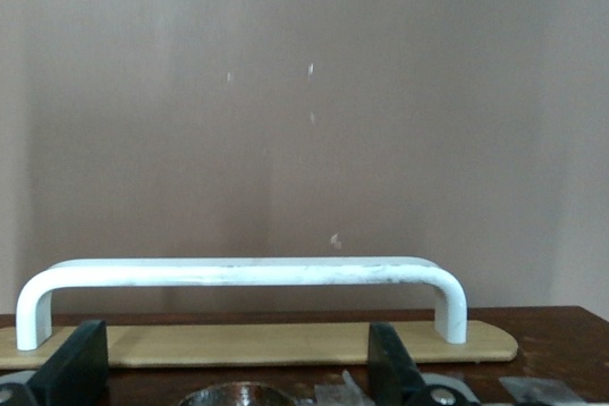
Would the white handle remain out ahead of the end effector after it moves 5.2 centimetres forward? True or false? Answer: False.
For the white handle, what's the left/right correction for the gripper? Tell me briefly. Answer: Roughly 2.2 centimetres to the right for the white handle.
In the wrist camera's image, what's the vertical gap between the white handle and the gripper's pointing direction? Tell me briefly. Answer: 2.1 centimetres up in the wrist view.
